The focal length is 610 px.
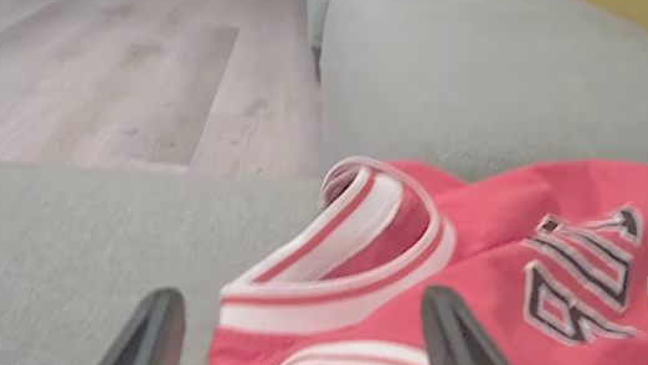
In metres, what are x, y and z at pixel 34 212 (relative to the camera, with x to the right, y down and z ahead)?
(-0.147, 0.015, 0.302)

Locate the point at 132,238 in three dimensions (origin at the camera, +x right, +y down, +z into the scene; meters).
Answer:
(-0.091, 0.027, 0.286)

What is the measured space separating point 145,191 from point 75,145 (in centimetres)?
98.7

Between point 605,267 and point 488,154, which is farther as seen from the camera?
point 488,154

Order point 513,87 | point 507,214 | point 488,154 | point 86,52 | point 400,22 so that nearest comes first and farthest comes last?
point 507,214, point 488,154, point 513,87, point 400,22, point 86,52

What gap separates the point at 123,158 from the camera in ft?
3.957

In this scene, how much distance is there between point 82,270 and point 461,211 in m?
0.178

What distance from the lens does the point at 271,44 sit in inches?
83.32

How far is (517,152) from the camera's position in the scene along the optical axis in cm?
56.5

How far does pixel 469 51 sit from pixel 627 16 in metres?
0.752

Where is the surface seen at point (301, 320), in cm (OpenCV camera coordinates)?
(-0.8, 5.0, 21.4)

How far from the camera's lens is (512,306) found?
0.223 metres

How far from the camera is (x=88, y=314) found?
0.230m

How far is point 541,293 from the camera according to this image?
23.4cm

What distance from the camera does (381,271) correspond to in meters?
0.234

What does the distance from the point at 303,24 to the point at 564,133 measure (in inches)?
77.26

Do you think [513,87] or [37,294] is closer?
[37,294]

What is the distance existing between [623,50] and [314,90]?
983 mm

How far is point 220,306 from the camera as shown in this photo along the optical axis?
0.221 metres

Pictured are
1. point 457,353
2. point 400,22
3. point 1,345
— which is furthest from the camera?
point 400,22

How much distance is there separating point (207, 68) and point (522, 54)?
3.909 feet

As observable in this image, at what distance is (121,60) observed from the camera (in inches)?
70.18
